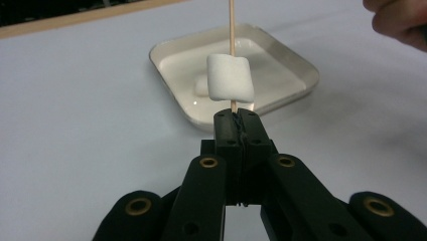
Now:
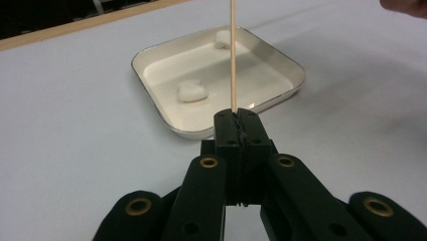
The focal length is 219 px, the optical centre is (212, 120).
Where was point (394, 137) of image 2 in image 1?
[403, 140]
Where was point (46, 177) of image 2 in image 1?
[68, 159]
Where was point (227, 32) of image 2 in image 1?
[242, 31]
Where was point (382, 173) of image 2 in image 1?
[391, 173]
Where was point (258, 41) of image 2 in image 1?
[273, 42]
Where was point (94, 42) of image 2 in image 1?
[110, 32]
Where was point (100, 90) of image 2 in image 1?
[117, 80]
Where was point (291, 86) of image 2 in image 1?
[304, 87]
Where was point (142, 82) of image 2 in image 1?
[160, 74]
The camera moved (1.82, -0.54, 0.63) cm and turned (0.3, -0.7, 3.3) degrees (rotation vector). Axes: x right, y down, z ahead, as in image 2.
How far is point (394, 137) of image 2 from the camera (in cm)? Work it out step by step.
In image 1: (403, 140)
Lens distortion: small
With the camera's turn undone = (403, 140) rotated by (-0.3, 0.7, -3.3) degrees = (409, 130)
Shift in x = 409 − 394 = 15 px
Pixels from centre = 409 − 212 = 197 px
Depth = (focal length × move right − pixels from centre × move ahead) ÷ shift = (219 × 1.82 − 197 × 0.63) ÷ 15 = (398.58 − 124.11) ÷ 15 = 274.47 ÷ 15 = 18.3 cm
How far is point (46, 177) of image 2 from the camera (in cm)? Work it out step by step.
In image 1: (68, 159)
Lens distortion: small
With the camera's turn undone = (68, 159) rotated by (-0.3, 0.7, -3.3) degrees = (74, 168)
Shift in x = 74 − 46 = 28 px
Pixels from centre = 74 − 212 = -138 px
Depth = (focal length × move right − pixels from centre × move ahead) ÷ shift = (219 × 1.82 − (-138) × 0.63) ÷ 28 = (398.58 − (-86.94)) ÷ 28 = 485.52 ÷ 28 = 17.3 cm
